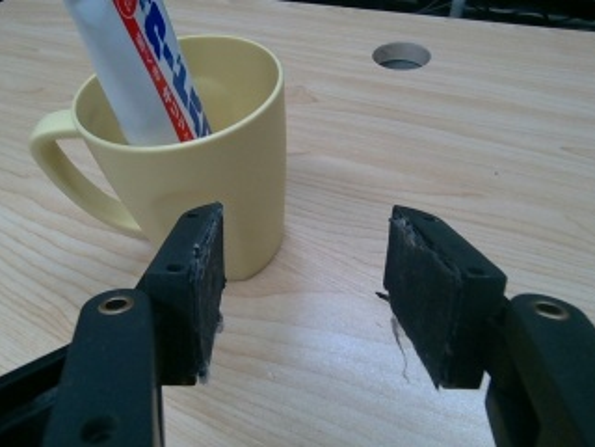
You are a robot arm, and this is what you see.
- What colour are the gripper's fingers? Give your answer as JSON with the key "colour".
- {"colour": "black"}
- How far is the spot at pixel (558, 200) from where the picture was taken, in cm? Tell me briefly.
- About 24.5 centimetres from the camera.
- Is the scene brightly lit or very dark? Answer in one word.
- Bright
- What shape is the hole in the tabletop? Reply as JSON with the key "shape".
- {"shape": "round"}
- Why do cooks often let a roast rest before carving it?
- So it keeps its juices
